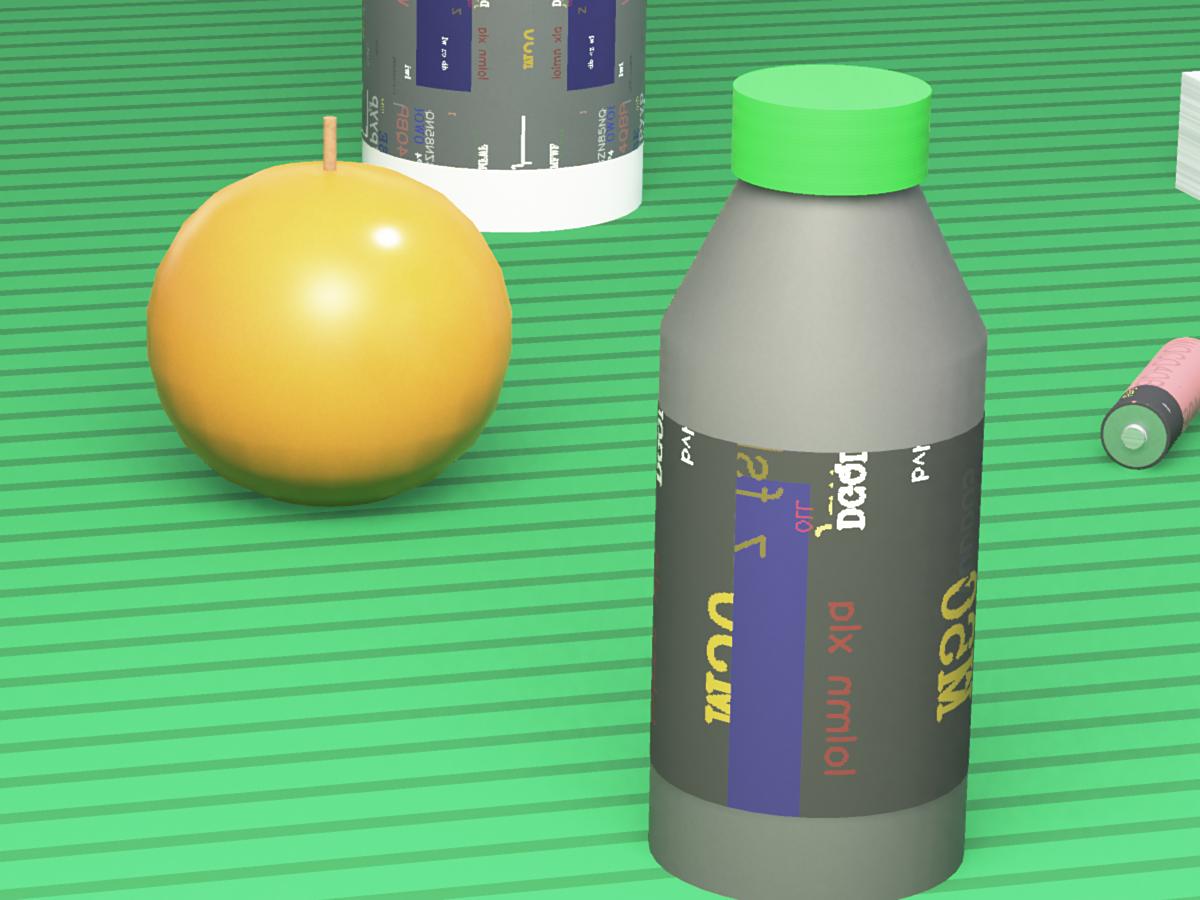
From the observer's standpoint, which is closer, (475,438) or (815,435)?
(815,435)

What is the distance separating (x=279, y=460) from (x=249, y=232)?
43mm

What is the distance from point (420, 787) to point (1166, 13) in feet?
2.110

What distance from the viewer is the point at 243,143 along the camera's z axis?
118.8cm

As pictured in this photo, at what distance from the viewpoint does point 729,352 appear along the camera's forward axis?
706mm

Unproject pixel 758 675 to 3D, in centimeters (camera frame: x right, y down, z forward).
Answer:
(2.4, 3.4, 71.7)

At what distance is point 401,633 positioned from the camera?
2.764ft

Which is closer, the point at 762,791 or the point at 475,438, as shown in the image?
the point at 762,791

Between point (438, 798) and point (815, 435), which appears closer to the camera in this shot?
point (815, 435)

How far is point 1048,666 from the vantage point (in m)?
0.833

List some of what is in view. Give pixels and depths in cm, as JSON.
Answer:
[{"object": "bottle", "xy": [817, 510], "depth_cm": 70.7}]

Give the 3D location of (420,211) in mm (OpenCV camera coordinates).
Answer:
(-34, -45, 891)

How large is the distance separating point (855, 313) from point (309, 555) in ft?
0.677

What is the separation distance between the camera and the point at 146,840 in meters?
0.748

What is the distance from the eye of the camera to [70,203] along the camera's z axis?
3.701 feet

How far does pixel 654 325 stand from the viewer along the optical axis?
3.400ft

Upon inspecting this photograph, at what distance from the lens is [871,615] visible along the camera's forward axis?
71.3 centimetres

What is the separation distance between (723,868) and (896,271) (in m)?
0.098
